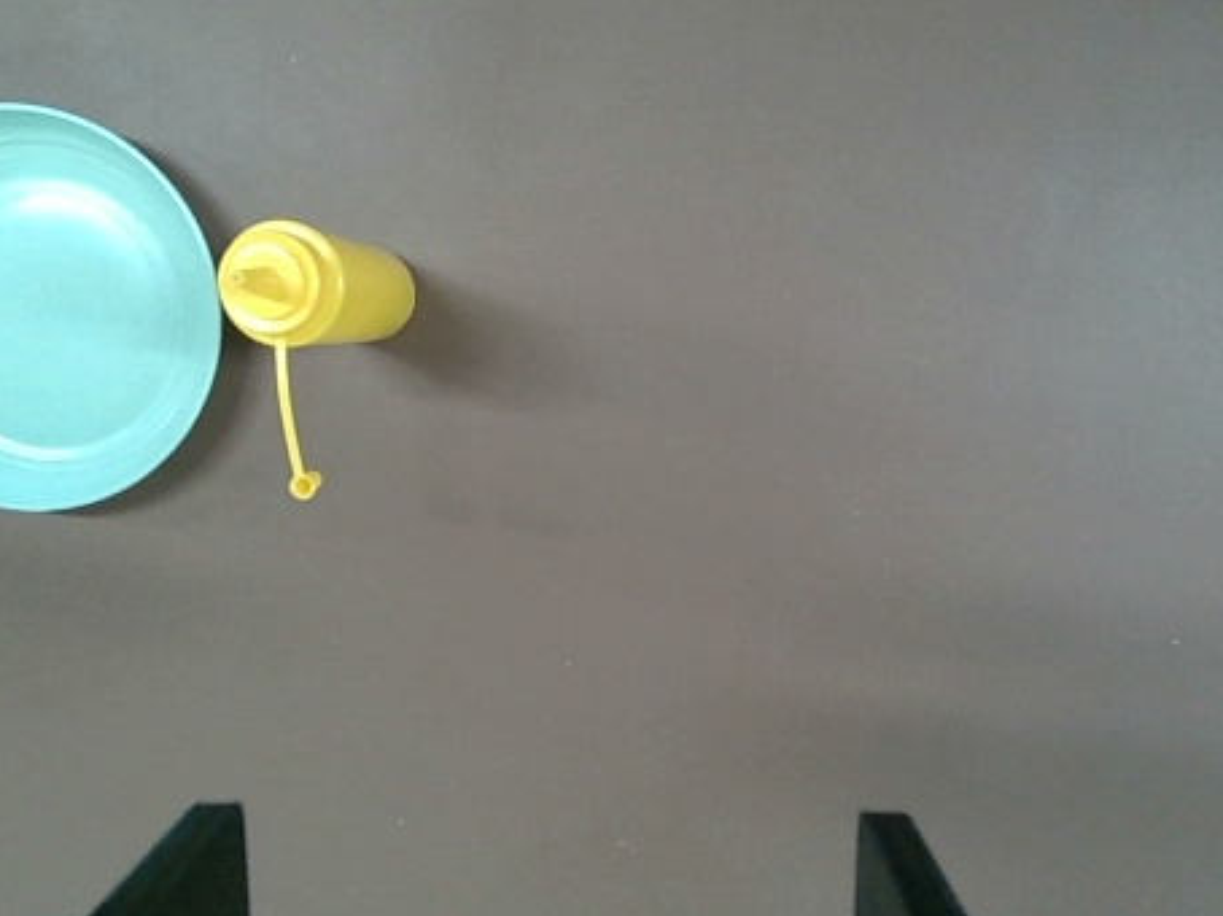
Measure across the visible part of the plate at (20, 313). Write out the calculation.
True span ≈ 19.8 cm
Opposite edges: (20, 106), (20, 507)
Span in pixels = 507 − 106 = 401 px
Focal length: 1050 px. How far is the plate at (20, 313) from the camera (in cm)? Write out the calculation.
Depth = focal length × true span / span in pixels = 1050 × 19.8 / 401 = 51.8 cm
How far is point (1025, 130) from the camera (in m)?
0.51
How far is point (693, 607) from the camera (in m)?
0.54
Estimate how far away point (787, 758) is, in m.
0.55
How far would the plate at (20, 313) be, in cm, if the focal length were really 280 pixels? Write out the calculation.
Depth = focal length × true span / span in pixels = 280 × 19.8 / 401 = 13.8 cm
